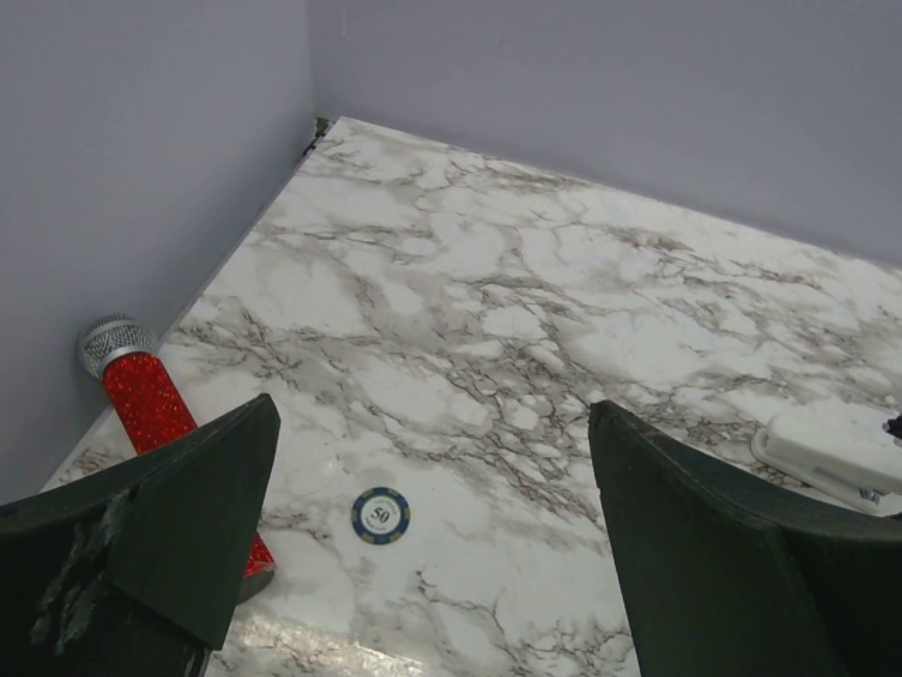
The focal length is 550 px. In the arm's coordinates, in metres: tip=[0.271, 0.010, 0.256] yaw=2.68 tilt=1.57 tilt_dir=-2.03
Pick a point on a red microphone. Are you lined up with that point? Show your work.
Red microphone: pixel (117, 356)
Where the gripper would land if it went straight down: (387, 629)
Offset right in the image ~ -0.202 m
Offset up in the image ~ 0.157 m
Image right, in the arm's axes = (cos(yaw), sin(yaw)) = (cos(2.68), sin(2.68)) = (-0.895, 0.445)
Image up, in the arm's axes = (-sin(yaw), cos(yaw)) = (-0.445, -0.895)
Move = offset right * image right + offset up * image up = -0.202 * (-0.895, 0.445) + 0.157 * (-0.445, -0.895) = (0.111, -0.230) m
Goal = tip + move = (0.271, 0.010) + (0.111, -0.230) = (0.382, -0.220) m
Length of the move = sqrt(0.111**2 + (-0.230)**2) = 0.255 m
Lined up (within 0.02 m)? 0.255 >= 0.02, so no
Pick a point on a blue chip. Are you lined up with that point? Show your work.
Blue chip: pixel (381, 514)
Where the gripper would land if it went straight down: (387, 629)
Offset right in the image ~ -0.010 m
Offset up in the image ~ 0.072 m
Image right, in the arm's axes = (cos(yaw), sin(yaw)) = (cos(2.68), sin(2.68)) = (-0.895, 0.445)
Image up, in the arm's axes = (-sin(yaw), cos(yaw)) = (-0.445, -0.895)
Move = offset right * image right + offset up * image up = -0.010 * (-0.895, 0.445) + 0.072 * (-0.445, -0.895) = (-0.023, -0.069) m
Goal = tip + move = (0.271, 0.010) + (-0.023, -0.069) = (0.248, -0.059) m
Length of the move = sqrt((-0.023)**2 + (-0.069)**2) = 0.073 m
Lined up (within 0.02 m)? 0.073 >= 0.02, so no
